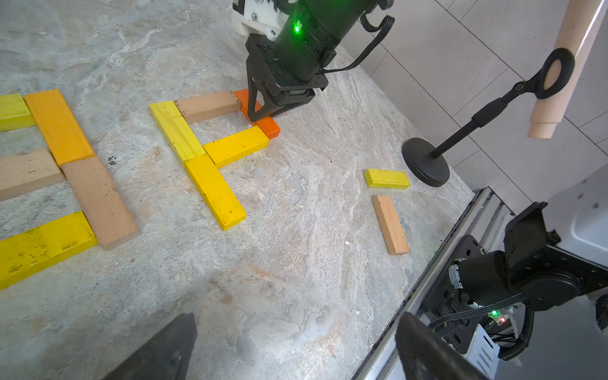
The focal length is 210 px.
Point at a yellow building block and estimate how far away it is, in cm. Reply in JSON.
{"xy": [231, 148], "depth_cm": 28.0}
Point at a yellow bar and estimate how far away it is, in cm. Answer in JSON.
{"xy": [381, 178], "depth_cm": 36.6}
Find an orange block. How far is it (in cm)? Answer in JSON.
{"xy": [267, 124], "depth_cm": 32.2}
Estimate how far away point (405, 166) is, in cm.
43.5
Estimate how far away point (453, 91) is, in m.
0.514
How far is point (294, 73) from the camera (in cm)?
25.1
